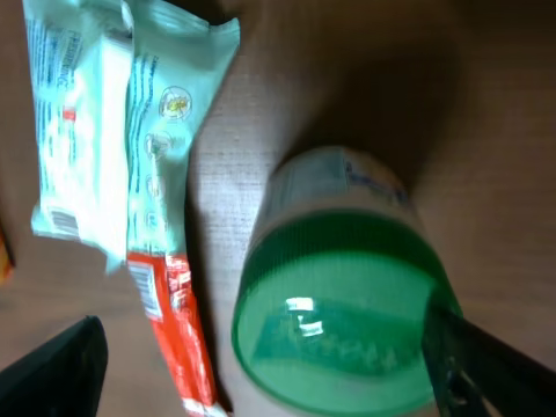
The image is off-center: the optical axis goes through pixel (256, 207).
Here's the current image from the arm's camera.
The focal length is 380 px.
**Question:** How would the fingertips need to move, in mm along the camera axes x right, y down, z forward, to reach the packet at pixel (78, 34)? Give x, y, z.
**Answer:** [-62, -96, 36]

